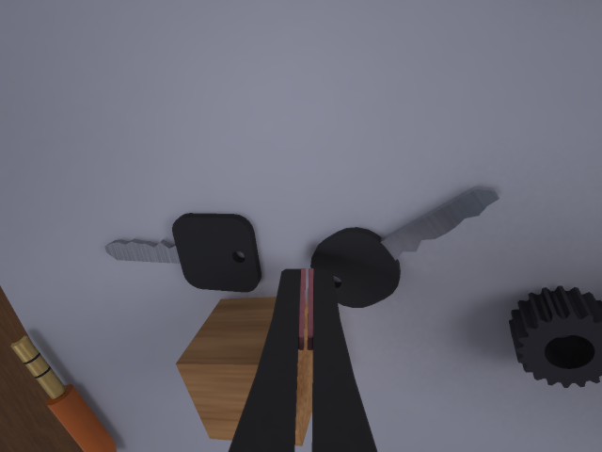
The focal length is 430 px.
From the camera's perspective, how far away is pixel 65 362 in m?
0.179

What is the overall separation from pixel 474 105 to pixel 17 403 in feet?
6.288

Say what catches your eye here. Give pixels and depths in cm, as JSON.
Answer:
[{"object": "block", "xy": [234, 363], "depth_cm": 11.0}, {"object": "key", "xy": [378, 256], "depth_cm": 11.4}, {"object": "plug", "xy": [65, 401], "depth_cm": 17.7}, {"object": "gear", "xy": [553, 322], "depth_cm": 10.1}]

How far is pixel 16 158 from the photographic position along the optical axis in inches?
5.34

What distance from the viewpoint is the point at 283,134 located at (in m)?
0.109

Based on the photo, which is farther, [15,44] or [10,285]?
[10,285]

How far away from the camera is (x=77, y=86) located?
11.8 cm

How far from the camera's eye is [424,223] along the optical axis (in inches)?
4.23

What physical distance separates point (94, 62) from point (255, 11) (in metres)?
0.047

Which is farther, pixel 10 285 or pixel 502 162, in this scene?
pixel 10 285

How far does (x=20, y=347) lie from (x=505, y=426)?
178 millimetres

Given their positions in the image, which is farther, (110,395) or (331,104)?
(110,395)

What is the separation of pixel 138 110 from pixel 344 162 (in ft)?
0.190

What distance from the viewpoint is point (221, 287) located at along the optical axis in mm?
134

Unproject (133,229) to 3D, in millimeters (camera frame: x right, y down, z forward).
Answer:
(-53, 1, 137)

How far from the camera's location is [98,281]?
0.152 metres

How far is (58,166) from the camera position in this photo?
5.22 inches

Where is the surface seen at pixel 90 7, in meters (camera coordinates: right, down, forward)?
(-0.052, -0.054, 0.107)
